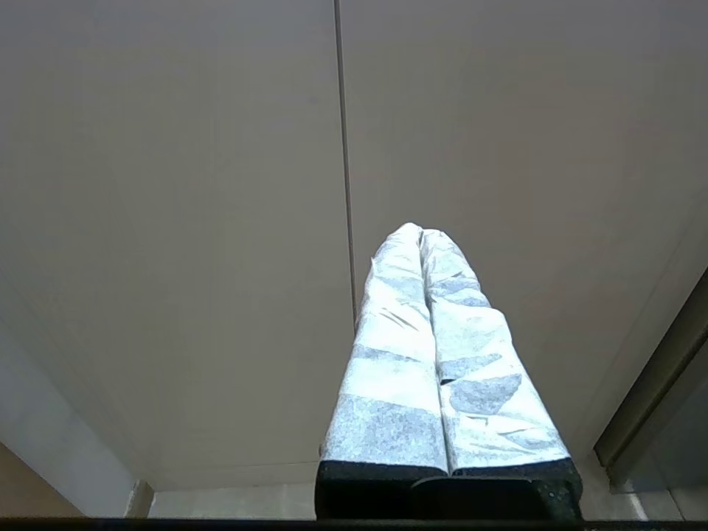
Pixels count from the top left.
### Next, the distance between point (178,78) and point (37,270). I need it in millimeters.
I get 418 mm.

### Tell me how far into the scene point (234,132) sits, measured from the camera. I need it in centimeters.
Roughly 61.9 cm from the viewpoint.

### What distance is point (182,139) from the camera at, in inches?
24.6 in or so.

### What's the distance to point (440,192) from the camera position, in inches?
Roughly 27.0 in from the viewpoint.

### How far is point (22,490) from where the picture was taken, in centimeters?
91.4 cm or so.

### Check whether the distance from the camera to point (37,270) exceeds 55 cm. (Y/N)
Y

